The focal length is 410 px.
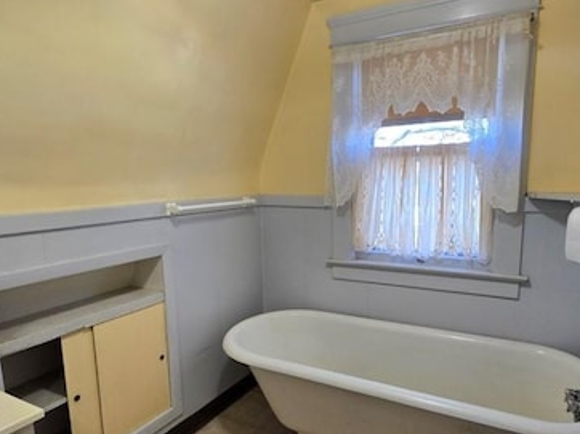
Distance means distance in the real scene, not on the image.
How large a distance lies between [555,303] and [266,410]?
174 cm

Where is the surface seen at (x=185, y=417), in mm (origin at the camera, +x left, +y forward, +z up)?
(602, 2255, -1151)

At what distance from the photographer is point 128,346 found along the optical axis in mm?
1952

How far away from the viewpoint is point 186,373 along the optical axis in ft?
7.51

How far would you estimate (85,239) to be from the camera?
181cm

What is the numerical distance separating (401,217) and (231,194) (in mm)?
1060

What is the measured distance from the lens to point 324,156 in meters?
2.64

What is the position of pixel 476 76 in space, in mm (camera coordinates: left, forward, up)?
(-915, 2121, 679)

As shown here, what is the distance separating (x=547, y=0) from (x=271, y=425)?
8.48 ft

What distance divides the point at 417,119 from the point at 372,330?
4.00 feet

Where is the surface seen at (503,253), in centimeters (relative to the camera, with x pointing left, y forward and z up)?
(-111, 215, -20)

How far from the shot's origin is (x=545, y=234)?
6.79 ft

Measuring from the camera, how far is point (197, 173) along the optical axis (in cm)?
240

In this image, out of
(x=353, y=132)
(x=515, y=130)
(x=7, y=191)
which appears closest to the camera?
(x=7, y=191)

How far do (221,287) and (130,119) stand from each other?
1159 mm

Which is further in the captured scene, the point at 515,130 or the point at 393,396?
the point at 515,130

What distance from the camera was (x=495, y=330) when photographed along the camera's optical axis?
7.23 ft

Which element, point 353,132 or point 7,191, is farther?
point 353,132

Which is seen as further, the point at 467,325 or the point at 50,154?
the point at 467,325

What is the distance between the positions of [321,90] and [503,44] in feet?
3.25

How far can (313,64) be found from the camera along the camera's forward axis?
2611 millimetres

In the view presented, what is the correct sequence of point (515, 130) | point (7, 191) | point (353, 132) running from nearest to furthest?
point (7, 191)
point (515, 130)
point (353, 132)

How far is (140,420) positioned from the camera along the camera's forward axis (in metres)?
1.99
